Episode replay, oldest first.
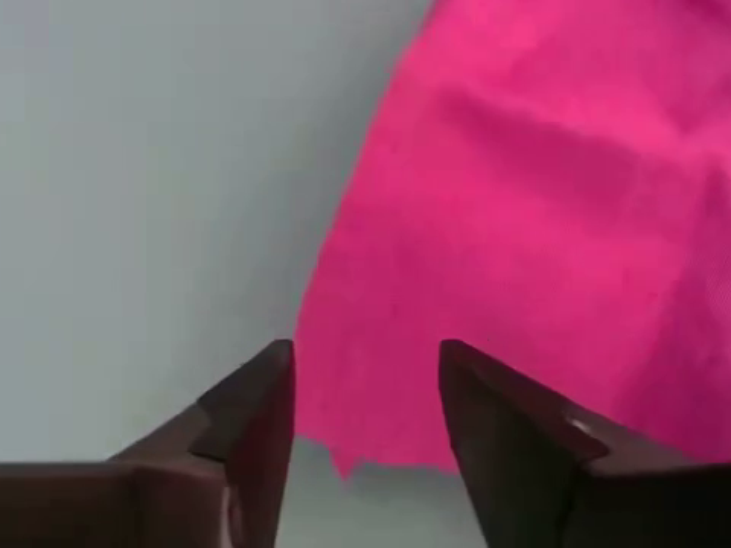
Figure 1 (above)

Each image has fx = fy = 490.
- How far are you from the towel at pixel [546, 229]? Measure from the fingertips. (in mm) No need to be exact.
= 81
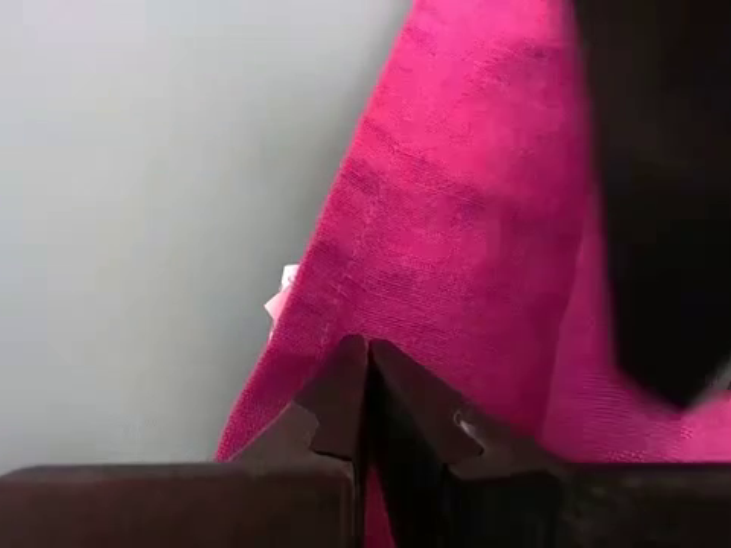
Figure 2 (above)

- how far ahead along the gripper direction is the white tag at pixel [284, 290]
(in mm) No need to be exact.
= 11
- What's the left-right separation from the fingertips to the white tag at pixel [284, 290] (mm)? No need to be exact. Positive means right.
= -18
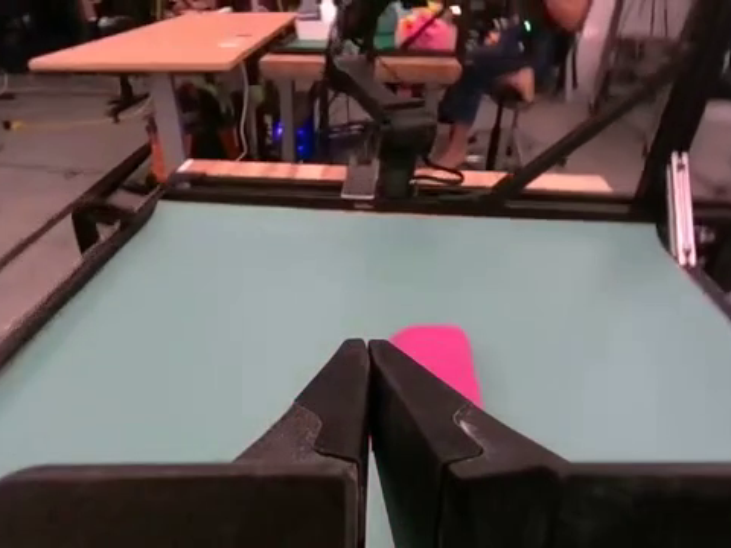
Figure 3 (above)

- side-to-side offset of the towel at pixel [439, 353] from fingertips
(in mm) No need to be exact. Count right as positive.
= 103
